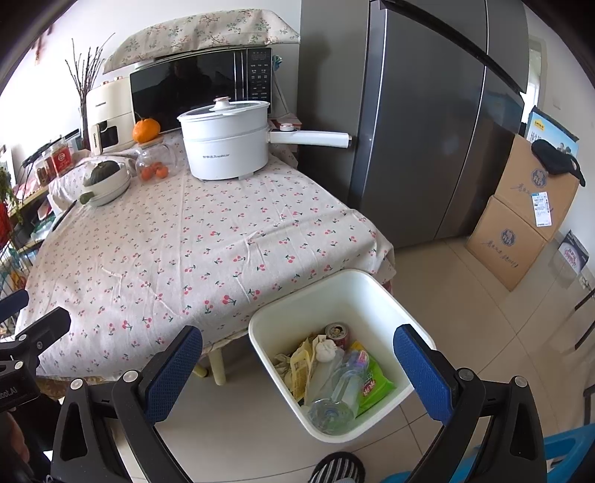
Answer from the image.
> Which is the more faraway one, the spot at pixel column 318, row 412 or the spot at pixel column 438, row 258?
the spot at pixel column 438, row 258
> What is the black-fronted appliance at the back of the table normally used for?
Heating food
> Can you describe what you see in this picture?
A kitchen area with a flowery cloth on a table holding a white pot and other items, a tall grey refrigerator, stacked cardboard boxes, and an open white bin with discarded items between two gripper fingers.
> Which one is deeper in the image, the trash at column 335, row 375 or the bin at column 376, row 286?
the bin
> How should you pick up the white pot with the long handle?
Grip it firmly by the long handle and keep it level so the lid doesn't slide off.
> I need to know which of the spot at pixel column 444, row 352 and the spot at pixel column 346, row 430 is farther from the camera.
the spot at pixel column 444, row 352
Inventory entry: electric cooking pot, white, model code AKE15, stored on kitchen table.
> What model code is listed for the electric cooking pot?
AKE15
